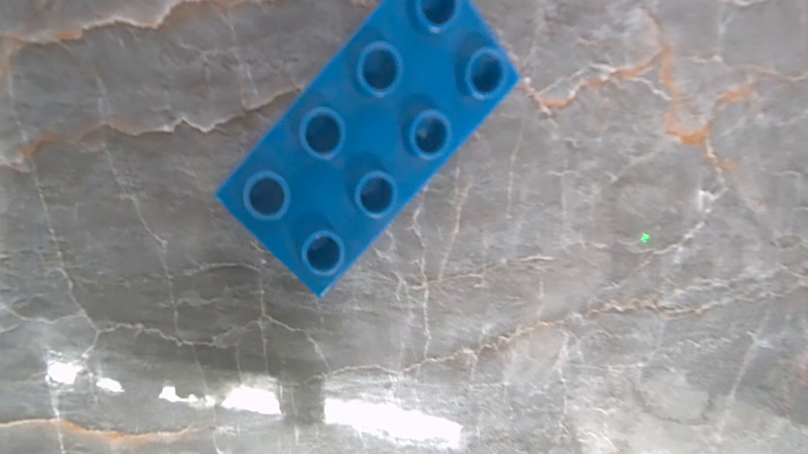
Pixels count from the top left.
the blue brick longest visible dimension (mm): 62
